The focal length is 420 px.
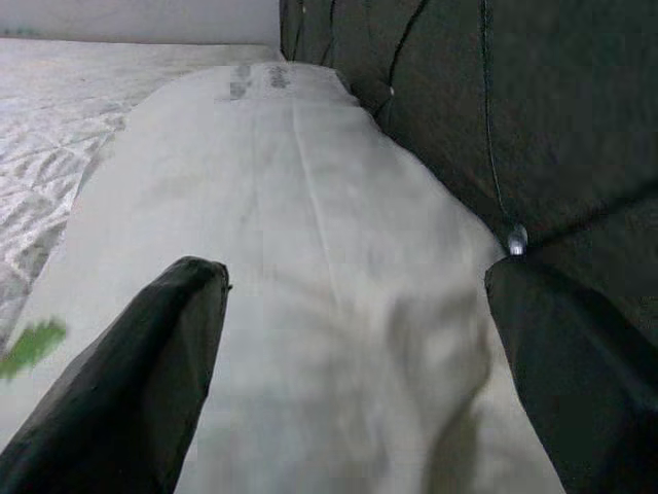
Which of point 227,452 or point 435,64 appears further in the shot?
point 435,64

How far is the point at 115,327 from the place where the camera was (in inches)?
2.61

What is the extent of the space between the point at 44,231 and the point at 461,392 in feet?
1.669

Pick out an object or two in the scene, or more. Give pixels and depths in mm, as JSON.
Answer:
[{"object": "headboard button", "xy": [518, 240], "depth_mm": 239}]

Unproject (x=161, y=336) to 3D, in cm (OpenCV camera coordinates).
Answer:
(-2.7, 1.4, 6.6)

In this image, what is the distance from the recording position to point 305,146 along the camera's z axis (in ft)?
0.974

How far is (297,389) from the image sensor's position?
0.184 metres

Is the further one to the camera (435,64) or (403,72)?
(403,72)

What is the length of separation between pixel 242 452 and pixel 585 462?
0.483ft

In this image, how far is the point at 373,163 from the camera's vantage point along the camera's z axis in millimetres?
291

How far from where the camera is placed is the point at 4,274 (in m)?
0.432

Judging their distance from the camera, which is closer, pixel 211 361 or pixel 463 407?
pixel 211 361

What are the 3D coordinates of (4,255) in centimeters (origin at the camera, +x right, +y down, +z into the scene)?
(-35.5, 1.2, 45.3)

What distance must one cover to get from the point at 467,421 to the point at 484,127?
0.585 feet

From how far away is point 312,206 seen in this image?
24.2 centimetres

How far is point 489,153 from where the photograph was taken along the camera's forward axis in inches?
10.43

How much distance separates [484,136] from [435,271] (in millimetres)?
115

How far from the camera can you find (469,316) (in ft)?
0.626
